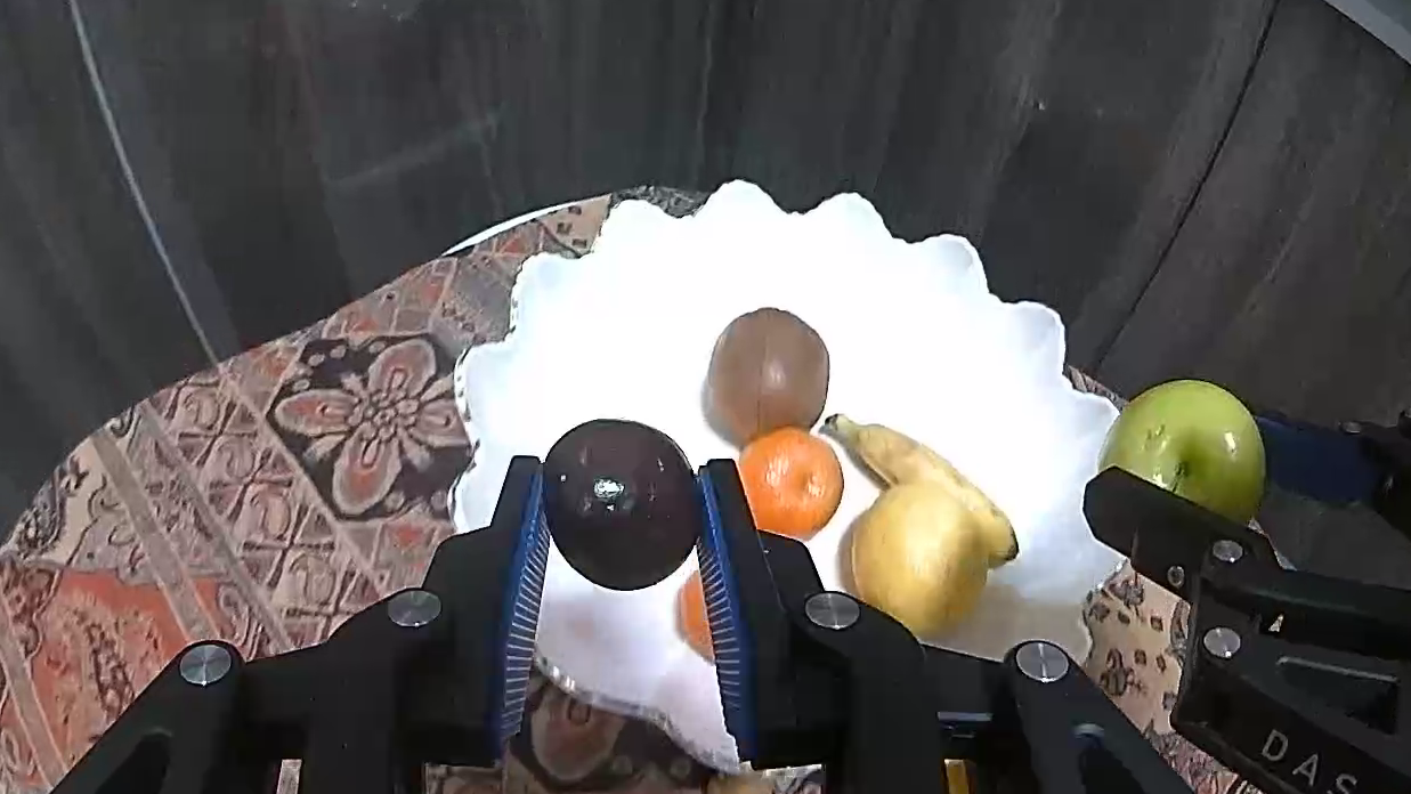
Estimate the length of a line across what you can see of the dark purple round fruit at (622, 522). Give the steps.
Real span ≈ 2.9 cm
Edge pixels: (615, 419), (628, 591)
Span in the image = √((628 − 615)² + (591 − 419)²) = 172 px
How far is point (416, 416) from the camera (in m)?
0.329
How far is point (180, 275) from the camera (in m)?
0.366
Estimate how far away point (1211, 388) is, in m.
0.128
